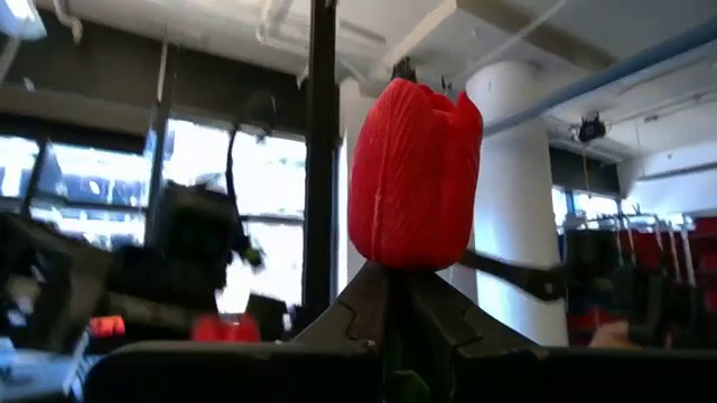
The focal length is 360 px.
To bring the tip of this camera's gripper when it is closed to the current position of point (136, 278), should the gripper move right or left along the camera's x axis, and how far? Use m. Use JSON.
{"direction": "left", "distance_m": 0.156}

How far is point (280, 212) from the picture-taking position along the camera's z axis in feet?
12.611

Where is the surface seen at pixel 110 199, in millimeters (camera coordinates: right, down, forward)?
(-2247, -51, 3214)

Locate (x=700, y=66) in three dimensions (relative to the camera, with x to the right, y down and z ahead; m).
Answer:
(3.647, -1.495, 3.869)

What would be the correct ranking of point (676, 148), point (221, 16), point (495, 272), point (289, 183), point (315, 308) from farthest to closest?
point (676, 148) > point (289, 183) > point (221, 16) > point (495, 272) > point (315, 308)

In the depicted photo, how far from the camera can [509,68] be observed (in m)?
3.448

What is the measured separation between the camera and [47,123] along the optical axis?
296.4 cm

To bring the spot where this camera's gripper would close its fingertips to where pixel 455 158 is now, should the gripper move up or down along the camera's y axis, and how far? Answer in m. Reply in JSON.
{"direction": "up", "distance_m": 0.031}

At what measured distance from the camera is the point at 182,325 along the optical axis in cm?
23.2

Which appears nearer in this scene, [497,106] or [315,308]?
[315,308]

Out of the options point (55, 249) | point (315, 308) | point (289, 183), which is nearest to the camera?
point (55, 249)

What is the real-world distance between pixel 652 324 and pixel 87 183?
12.767 feet

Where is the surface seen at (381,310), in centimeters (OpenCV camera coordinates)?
(0.4, 2.0, 6.9)

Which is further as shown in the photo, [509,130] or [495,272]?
[509,130]

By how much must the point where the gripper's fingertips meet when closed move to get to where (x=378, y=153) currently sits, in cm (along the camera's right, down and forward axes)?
(-0.6, -3.2, -1.7)

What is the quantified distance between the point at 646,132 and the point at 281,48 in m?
5.047

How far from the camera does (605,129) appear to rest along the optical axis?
5.011 meters

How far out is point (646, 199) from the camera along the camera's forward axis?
17.437ft

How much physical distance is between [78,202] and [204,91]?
1.476m

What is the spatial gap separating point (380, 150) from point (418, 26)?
349.4cm

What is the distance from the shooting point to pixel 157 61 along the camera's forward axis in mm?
3335

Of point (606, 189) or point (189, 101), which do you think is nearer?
point (189, 101)

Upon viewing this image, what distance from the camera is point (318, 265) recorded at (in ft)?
1.853

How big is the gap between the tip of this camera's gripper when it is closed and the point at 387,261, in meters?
0.020

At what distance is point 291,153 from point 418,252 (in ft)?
13.132

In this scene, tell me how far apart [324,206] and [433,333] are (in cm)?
53.3

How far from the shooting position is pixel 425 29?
3.112 m
